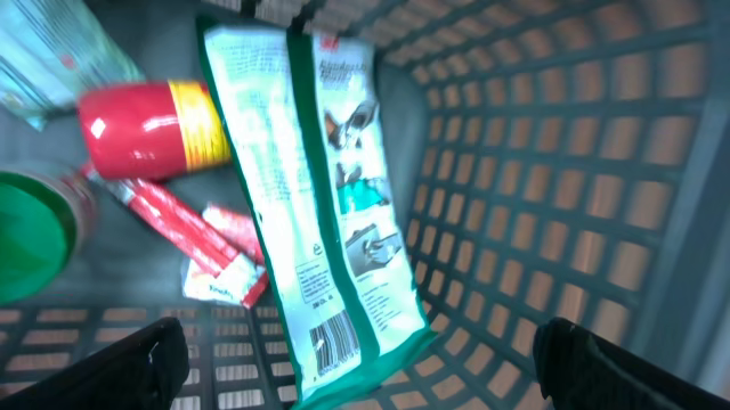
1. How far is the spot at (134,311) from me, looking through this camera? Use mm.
about 276 millimeters
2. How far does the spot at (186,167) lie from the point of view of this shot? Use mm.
about 243 millimeters
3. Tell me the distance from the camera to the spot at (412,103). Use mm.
about 348 millimeters
